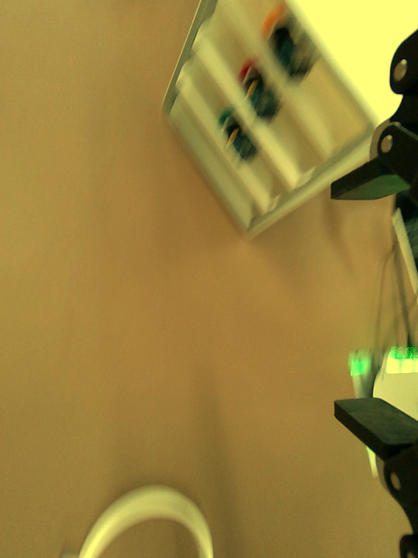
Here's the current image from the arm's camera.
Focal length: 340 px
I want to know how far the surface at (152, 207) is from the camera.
54.2 centimeters.
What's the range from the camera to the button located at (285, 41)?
41.1 centimeters.
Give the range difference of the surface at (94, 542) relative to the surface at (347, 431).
-20.6 centimeters.
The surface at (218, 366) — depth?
51.0 centimeters.
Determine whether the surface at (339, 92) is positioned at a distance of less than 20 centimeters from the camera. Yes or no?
No.
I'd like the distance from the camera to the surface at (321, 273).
66.4 centimeters.
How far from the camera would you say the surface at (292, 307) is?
60.6 centimeters.
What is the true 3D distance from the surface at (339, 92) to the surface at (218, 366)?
39.6 centimeters.
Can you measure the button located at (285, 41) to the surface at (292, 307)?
39.9 centimeters.
